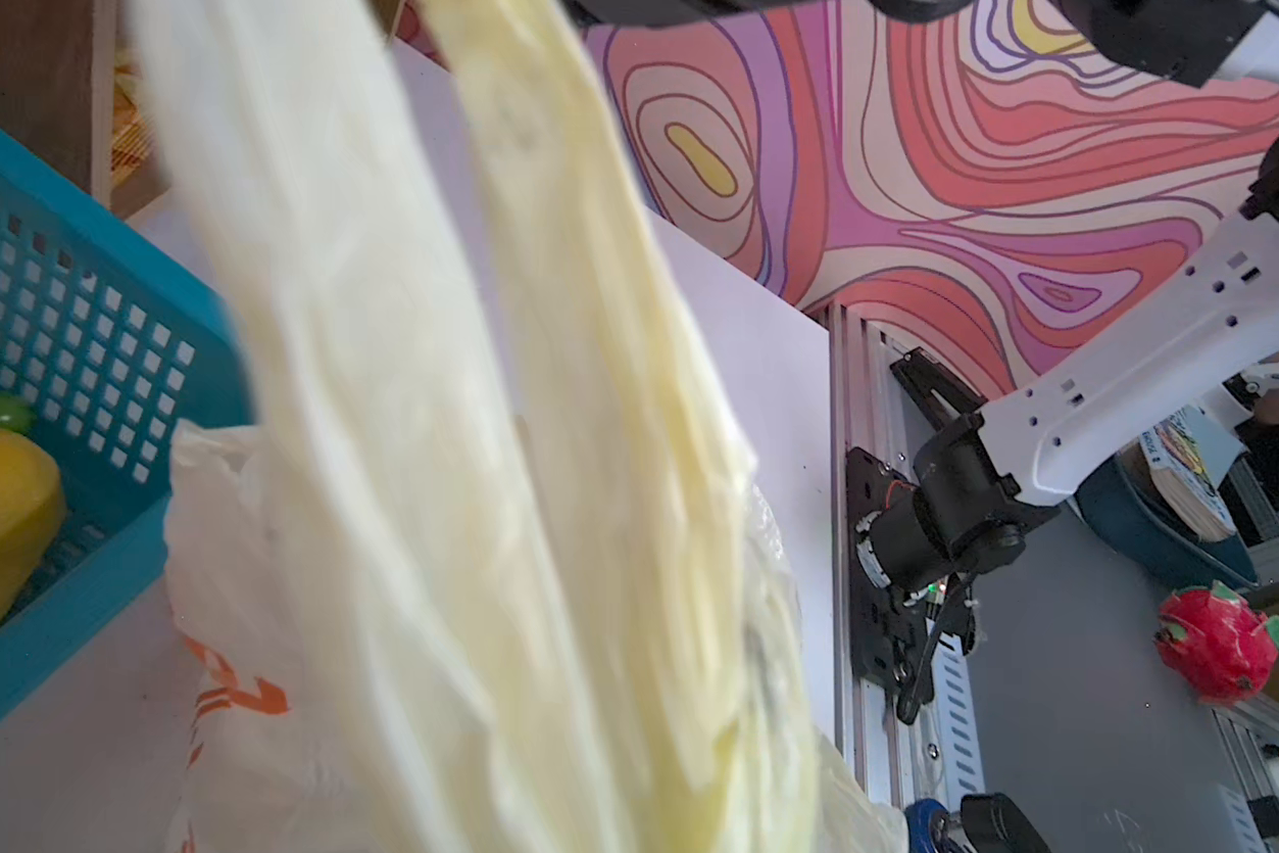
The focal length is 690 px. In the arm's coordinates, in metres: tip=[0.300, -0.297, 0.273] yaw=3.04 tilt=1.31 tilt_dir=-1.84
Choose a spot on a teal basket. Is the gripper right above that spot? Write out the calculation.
Teal basket: pixel (31, 333)
Spot straight below the gripper: below the picture
Gap right in the picture ~ -0.181 m
Gap up in the picture ~ 0.175 m
Picture right, in the arm's axes = (cos(yaw), sin(yaw)) = (cos(3.04), sin(3.04)) = (-0.995, 0.101)
Picture up, in the arm's axes = (-sin(yaw), cos(yaw)) = (-0.101, -0.995)
Move = gap right * picture right + gap up * picture up = -0.181 * (-0.995, 0.101) + 0.175 * (-0.101, -0.995) = (0.162, -0.192) m
Goal = tip + move = (0.300, -0.297) + (0.162, -0.192) = (0.462, -0.489) m
Distance to move = sqrt(0.162**2 + (-0.192)**2) = 0.251 m
Lined up (within 0.02 m)? 0.251 >= 0.02, so no
